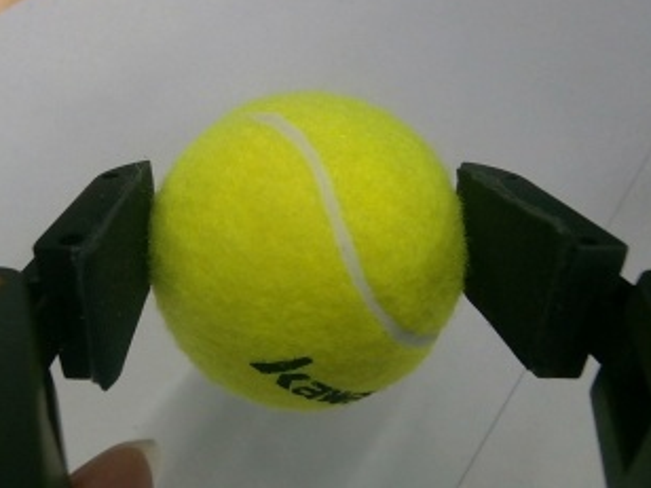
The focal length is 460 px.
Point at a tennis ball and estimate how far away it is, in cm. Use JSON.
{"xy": [307, 229], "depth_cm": 6.5}
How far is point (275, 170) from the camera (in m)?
0.067
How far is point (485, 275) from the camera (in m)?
0.093
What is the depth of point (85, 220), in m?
0.079
